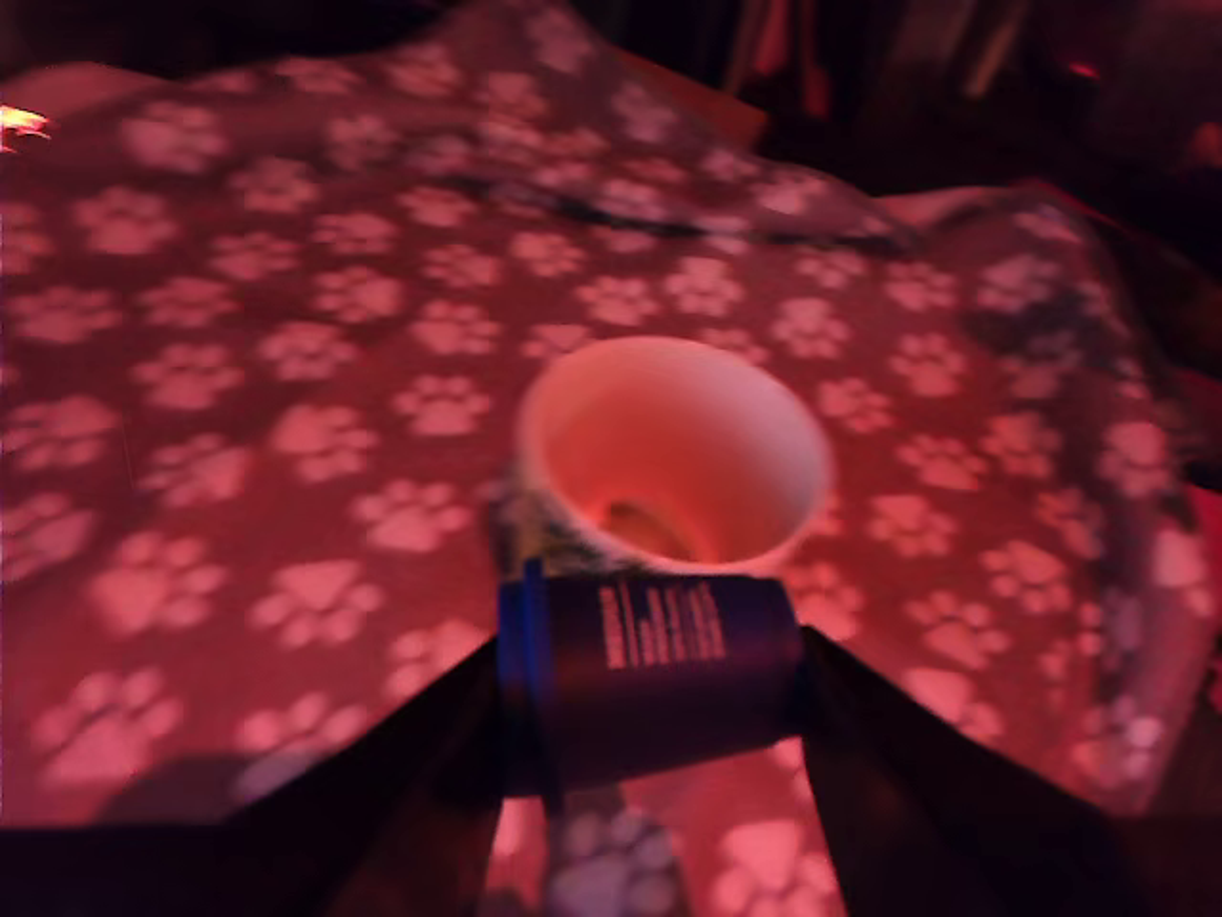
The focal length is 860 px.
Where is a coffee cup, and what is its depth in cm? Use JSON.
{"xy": [673, 453], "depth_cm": 27.4}
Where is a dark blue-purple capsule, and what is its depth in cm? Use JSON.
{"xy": [650, 673], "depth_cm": 11.0}
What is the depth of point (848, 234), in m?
0.394
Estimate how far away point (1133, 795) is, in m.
0.273
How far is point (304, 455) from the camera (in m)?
0.295
